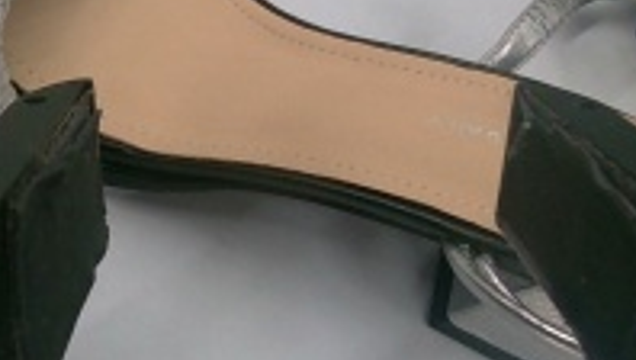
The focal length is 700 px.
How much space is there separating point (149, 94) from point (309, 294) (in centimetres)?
6.2

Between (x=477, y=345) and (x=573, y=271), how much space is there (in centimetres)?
9.5

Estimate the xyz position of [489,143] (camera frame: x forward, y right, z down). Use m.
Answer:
(0.167, 0.040, -0.009)

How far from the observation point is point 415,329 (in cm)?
18.0

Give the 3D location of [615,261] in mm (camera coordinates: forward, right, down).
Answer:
(84, 34, 9)

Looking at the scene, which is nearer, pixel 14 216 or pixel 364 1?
pixel 14 216

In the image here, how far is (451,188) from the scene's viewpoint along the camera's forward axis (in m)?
0.16

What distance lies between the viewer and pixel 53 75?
146 mm

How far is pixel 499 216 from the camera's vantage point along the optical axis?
0.12 metres

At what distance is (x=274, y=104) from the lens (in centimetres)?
16.4

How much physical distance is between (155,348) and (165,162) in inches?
1.58

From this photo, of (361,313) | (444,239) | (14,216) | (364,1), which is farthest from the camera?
(364,1)

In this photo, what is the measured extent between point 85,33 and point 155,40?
0.67 inches

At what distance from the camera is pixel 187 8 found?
0.569 feet

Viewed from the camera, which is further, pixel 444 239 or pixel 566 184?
pixel 444 239

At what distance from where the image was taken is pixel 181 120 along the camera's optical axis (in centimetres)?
15.6

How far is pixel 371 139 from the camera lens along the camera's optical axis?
162mm

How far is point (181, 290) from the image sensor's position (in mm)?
158

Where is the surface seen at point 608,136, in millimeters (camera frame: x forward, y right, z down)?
(92, 37, -6)

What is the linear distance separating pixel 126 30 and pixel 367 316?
92 mm

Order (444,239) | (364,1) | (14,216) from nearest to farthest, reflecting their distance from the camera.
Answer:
(14,216) → (444,239) → (364,1)

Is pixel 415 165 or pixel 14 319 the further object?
pixel 415 165

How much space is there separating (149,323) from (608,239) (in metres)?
0.10
